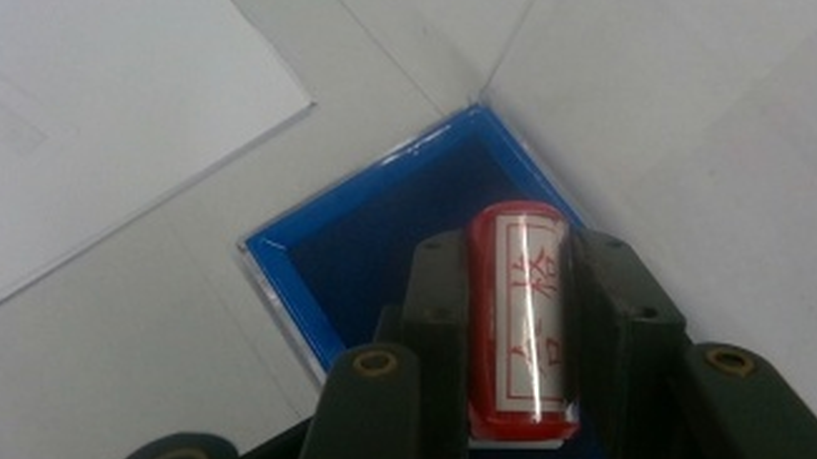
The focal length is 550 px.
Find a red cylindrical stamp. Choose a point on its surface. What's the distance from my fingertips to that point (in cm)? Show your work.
Where the fingertips would meet: at (513, 276), depth ≈ 11.2 cm
Red cylindrical stamp: at (520, 412), depth ≈ 8.9 cm
Ahead = object depth - fingertip depth = 8.9 - 11.2 = -2.3 cm
Right of the fingertips ≈ -0.1 cm
Down from the fingertips ≈ 2.1 cm
Straight-line distance = √(ahead² + right² + down²) = √((-2.3)² + (-0.1)² + 2.1²) = 3.1 cm
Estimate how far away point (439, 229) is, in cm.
15.7
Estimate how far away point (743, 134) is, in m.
0.190
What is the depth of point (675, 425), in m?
0.074
